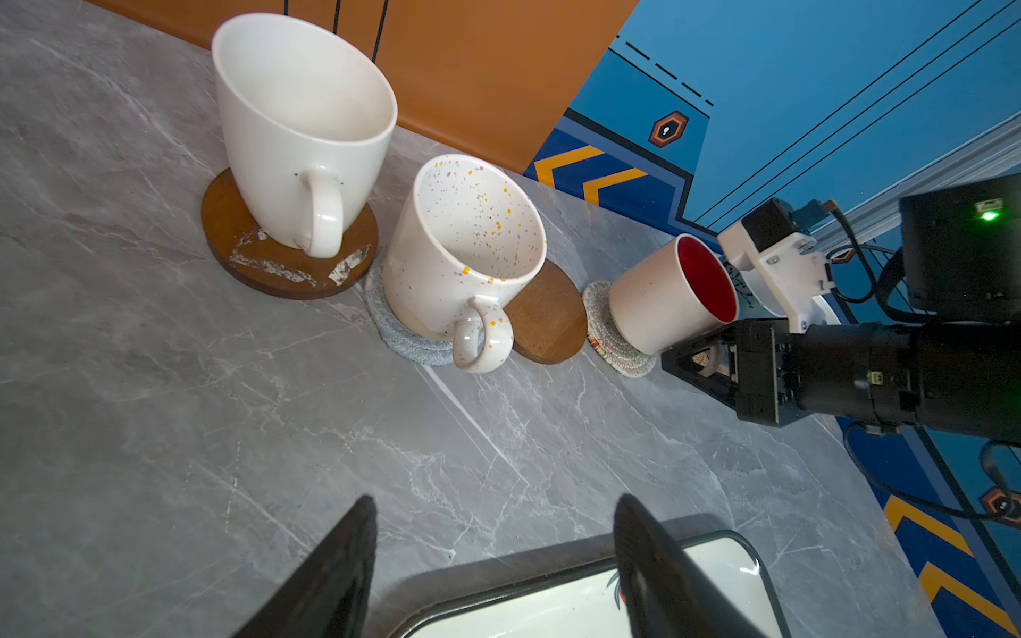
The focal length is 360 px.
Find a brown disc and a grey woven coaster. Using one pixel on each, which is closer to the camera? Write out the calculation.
Brown disc: at (547, 317), depth: about 33.5 cm
Grey woven coaster: at (629, 362), depth: about 37.1 cm
Depths: 33.5 < 37.1
Closer: brown disc
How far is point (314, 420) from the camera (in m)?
0.215
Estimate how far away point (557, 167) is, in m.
0.473
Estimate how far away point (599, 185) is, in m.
0.507
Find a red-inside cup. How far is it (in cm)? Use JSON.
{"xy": [707, 275], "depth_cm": 34.8}
